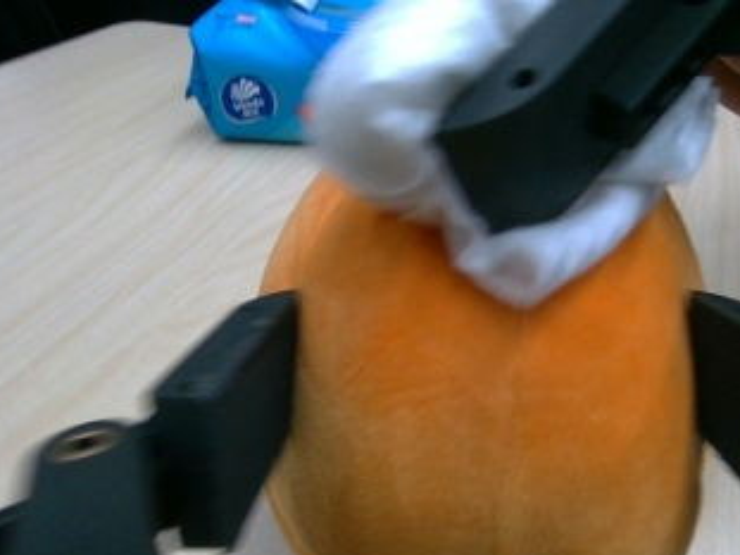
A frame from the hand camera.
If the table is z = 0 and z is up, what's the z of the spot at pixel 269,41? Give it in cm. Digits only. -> 6.3
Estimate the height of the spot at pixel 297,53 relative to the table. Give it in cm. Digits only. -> 5.8
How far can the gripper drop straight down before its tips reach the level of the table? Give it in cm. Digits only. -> 8.1
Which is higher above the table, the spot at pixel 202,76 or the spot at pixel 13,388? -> spot at pixel 202,76
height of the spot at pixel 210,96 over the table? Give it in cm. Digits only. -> 3.3
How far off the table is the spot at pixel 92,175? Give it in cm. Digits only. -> 0.0
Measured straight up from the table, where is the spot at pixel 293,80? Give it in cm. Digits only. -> 4.5
